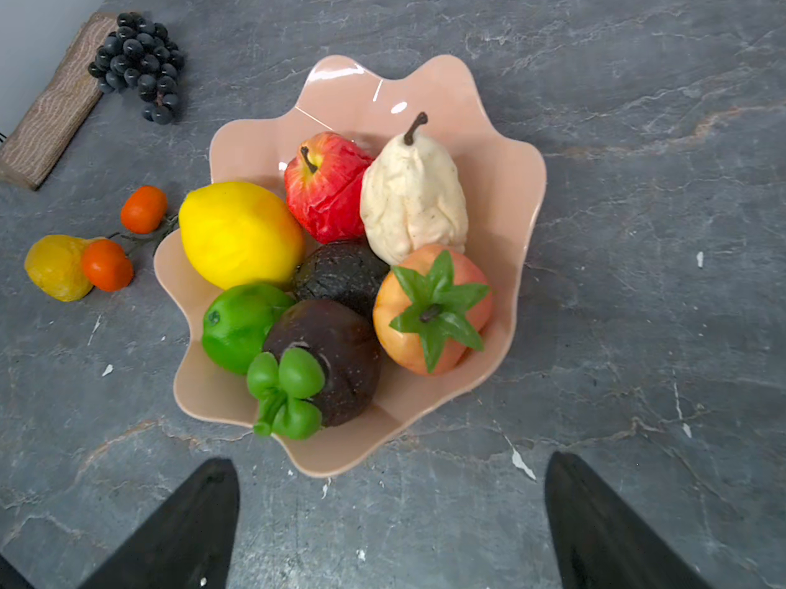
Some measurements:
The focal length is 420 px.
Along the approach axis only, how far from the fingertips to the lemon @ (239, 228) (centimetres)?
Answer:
16.8 centimetres
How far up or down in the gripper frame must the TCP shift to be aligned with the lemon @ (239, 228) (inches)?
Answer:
0.9 inches down
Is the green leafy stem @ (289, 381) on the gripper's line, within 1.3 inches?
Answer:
no
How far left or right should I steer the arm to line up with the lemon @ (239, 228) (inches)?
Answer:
3.5 inches to the left
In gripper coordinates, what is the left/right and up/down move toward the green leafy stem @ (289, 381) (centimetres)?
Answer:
4.3 centimetres to the left, then 5.0 centimetres down
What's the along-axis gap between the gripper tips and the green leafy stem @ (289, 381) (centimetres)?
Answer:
7.8 centimetres
